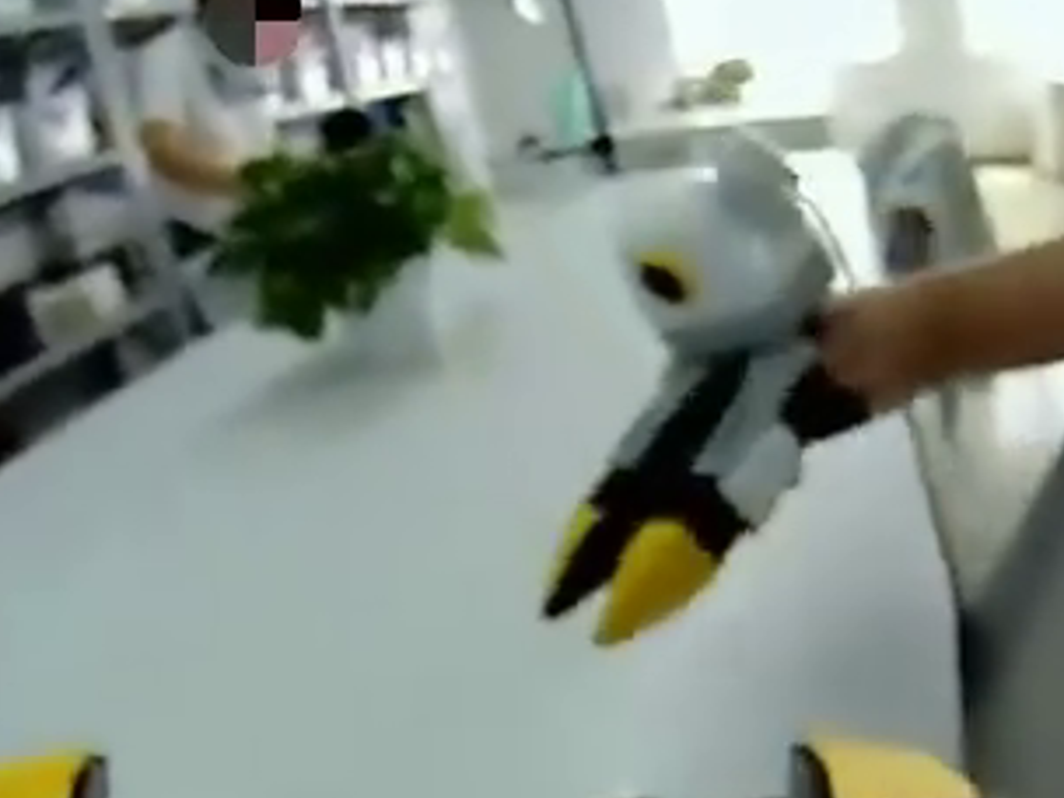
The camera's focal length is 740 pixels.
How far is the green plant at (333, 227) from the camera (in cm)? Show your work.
Physical size: about 28.5 cm
Opposite edges: (236, 271), (449, 175)
Size in pixels = sqrt((449 - 236)^2 + (271 - 175)^2) = 234 px
Depth = focal length * physical size / size in pixels = 740 * 28.5 / 234 = 90.1 cm
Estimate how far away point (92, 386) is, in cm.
265.4
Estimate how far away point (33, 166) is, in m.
2.039
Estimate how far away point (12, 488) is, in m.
0.924
